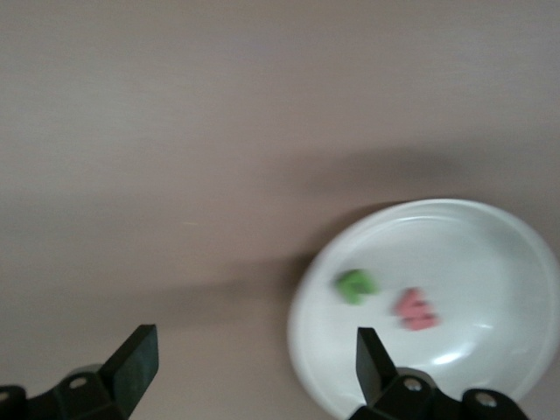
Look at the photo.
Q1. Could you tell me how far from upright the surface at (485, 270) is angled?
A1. 81 deg

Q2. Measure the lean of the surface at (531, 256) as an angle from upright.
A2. 58 deg

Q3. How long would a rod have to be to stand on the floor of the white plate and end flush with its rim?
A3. 1.7 cm

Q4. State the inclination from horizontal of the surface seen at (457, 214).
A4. 33 deg

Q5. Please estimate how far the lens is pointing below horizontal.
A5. 77 deg

